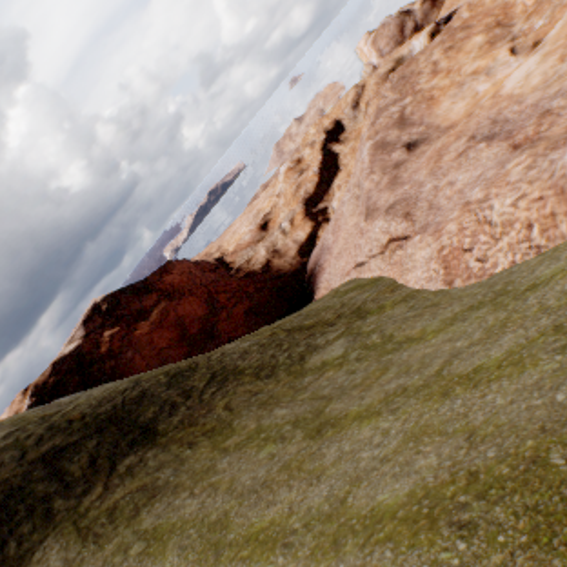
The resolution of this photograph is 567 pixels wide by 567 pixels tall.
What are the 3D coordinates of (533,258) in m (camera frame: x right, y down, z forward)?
(5.11, -0.49, 13.15)

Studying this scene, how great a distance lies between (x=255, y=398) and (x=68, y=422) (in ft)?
19.5

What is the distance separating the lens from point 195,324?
33745 millimetres

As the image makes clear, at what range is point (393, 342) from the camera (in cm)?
1411

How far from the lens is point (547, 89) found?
18.7 metres

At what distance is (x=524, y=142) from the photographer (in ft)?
53.4

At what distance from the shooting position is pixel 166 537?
10798 millimetres

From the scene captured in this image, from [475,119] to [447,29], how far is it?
1928cm

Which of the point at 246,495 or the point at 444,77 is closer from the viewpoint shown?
the point at 246,495

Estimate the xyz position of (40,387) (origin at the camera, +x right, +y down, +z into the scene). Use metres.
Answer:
(-11.77, 5.07, 26.55)

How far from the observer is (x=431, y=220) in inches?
729

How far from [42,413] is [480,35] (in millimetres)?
29889

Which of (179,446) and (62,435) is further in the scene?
(62,435)

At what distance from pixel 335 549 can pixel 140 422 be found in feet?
33.0

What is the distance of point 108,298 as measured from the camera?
3227 cm

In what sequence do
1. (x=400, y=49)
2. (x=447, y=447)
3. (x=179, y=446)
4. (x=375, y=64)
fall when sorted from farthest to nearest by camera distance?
(x=375, y=64), (x=400, y=49), (x=179, y=446), (x=447, y=447)

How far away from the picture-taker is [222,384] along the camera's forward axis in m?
16.7

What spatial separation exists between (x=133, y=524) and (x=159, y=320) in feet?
70.1

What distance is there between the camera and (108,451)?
1481 centimetres

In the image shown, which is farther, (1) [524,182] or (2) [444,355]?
(1) [524,182]

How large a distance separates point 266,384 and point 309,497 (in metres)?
7.00

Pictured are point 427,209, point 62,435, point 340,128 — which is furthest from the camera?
point 340,128

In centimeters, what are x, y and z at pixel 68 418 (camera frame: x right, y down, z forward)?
(-663, 415, 1692)
